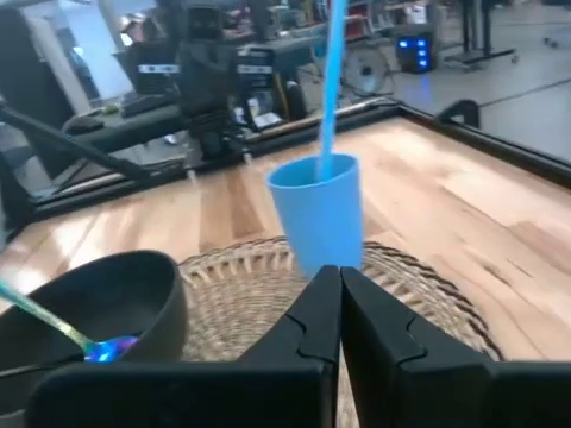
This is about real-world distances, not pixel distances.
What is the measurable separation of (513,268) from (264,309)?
21.7cm

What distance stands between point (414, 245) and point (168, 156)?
689 millimetres

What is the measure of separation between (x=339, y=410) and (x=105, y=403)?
232mm

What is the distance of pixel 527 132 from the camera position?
8.343ft

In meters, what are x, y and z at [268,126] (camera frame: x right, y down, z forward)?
(-0.036, -0.188, 0.835)

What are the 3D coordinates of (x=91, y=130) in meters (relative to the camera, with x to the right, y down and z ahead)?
(-0.516, -0.223, 1.045)

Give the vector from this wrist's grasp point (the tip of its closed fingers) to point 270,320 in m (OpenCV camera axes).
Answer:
(-0.028, 0.072, 0.223)

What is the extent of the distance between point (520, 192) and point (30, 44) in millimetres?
5352

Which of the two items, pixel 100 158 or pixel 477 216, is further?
pixel 100 158

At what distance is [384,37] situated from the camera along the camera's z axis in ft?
17.994

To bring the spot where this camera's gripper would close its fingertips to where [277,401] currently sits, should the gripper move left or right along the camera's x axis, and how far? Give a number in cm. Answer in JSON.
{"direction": "left", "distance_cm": 1.7}

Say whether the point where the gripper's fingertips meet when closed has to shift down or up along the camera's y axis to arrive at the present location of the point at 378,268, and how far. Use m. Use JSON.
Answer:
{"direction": "down", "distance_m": 0.031}

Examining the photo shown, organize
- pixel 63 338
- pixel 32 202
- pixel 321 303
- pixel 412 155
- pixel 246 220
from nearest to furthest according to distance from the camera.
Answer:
pixel 321 303
pixel 63 338
pixel 246 220
pixel 412 155
pixel 32 202

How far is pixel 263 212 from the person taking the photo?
1.754ft

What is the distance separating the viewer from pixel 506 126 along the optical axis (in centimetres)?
274.6

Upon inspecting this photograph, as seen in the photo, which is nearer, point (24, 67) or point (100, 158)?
point (100, 158)

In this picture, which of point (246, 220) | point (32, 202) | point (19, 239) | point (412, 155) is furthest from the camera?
point (32, 202)

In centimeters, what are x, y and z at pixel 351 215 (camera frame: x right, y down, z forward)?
(5.4, 0.2, 31.4)

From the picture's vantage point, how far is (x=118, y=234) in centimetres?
58.7

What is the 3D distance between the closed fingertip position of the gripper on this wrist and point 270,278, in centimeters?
28.2

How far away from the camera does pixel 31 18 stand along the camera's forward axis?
14.225 ft

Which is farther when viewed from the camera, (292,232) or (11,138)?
(11,138)

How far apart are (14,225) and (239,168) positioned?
0.412m

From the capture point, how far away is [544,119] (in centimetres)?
268.4

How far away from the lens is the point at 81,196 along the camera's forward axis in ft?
2.422

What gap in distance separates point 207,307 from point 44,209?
52.6 centimetres

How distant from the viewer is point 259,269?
0.406 metres
